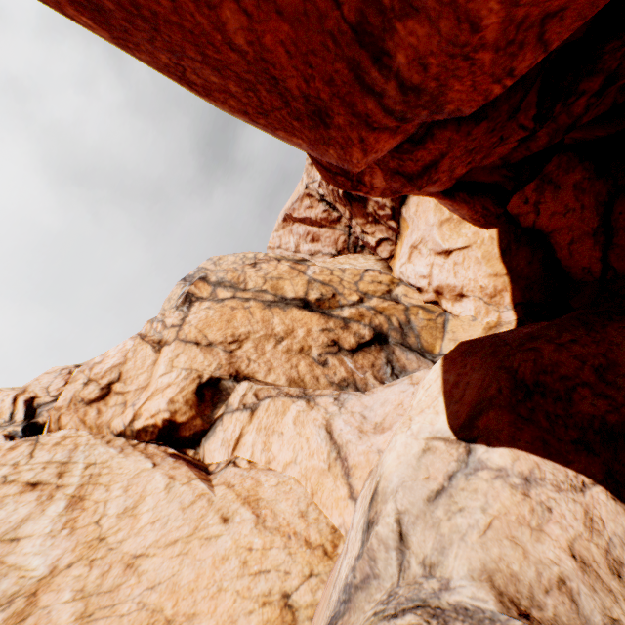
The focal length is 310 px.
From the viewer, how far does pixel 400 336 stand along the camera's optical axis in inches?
784

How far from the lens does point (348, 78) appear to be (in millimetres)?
2330

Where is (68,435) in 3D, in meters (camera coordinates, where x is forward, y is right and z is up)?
(14.16, -11.04, -5.55)

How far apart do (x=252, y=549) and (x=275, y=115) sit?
971 centimetres

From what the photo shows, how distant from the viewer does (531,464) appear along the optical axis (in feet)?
11.7

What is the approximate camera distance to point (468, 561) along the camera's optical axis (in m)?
3.27

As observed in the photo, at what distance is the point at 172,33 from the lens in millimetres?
2213

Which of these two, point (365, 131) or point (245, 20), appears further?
point (365, 131)

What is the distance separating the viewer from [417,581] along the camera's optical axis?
3.41 metres

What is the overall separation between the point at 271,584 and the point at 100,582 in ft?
15.3

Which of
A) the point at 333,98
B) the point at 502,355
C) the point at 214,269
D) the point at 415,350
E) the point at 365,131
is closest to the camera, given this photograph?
the point at 333,98

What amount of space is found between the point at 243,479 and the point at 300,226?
111ft

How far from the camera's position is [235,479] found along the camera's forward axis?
428 inches

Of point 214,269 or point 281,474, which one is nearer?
point 281,474

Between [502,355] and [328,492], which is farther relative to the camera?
[328,492]

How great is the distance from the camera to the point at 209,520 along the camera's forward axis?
9.06m

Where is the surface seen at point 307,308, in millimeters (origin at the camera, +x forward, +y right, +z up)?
(20281, -349, 285)

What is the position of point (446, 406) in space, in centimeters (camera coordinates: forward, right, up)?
(449, 193, -135)

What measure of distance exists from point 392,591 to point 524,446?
220 centimetres

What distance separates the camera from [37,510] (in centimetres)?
1045

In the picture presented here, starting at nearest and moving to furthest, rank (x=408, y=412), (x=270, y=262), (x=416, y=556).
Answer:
(x=416, y=556)
(x=408, y=412)
(x=270, y=262)

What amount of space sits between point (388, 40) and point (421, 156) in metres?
2.35

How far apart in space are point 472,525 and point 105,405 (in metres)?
18.9
